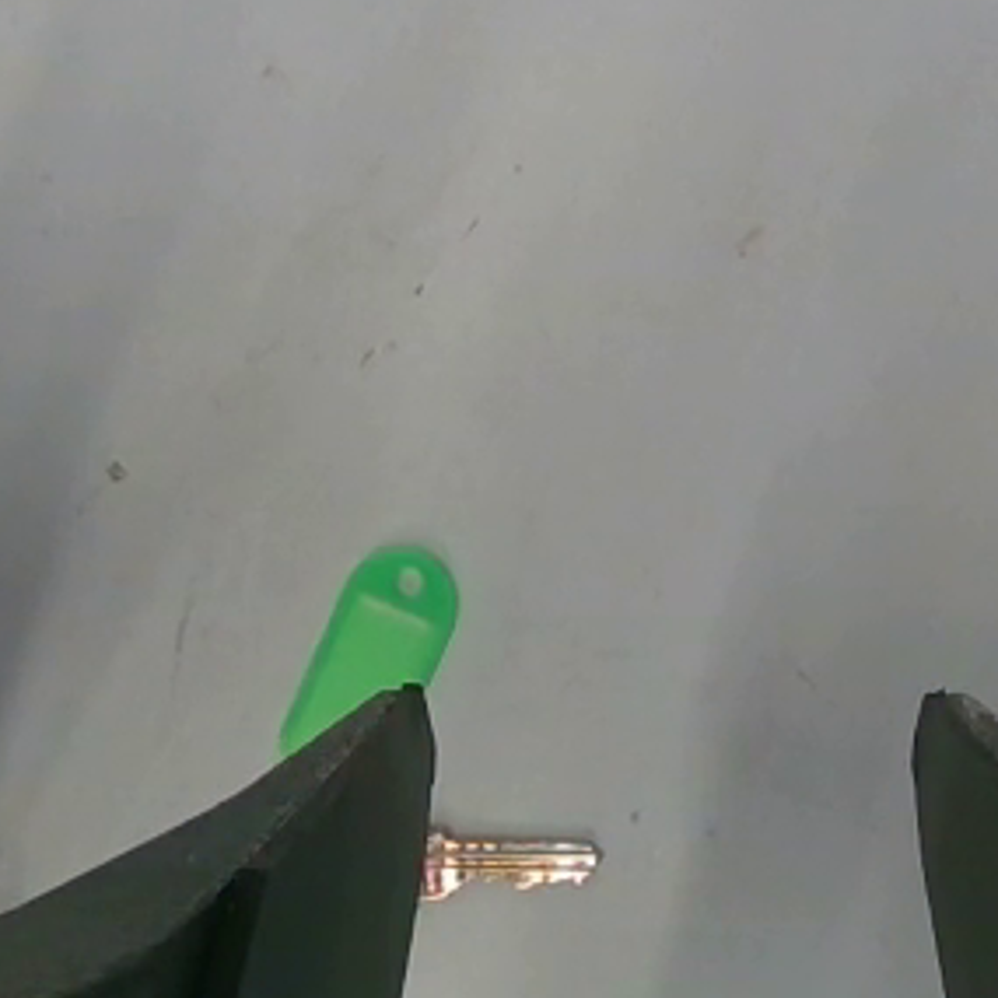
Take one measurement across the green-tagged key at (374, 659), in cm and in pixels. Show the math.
Real size ≈ 2.1 cm
Edges: (324, 637), (423, 682)
Size in pixels = sqrt((423 - 324)^2 + (682 - 637)^2) = 109 px
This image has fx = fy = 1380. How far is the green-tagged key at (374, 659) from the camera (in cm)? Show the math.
Distance = focal length * real size / size in pixels = 1380 * 2.1 / 109 = 26.6 cm
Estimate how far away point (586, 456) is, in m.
0.250
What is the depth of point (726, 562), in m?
0.241
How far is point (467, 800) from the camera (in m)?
0.245
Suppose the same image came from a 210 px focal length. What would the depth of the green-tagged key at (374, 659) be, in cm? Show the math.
Distance = focal length * real size / size in pixels = 210 * 2.1 / 109 = 4.0 cm
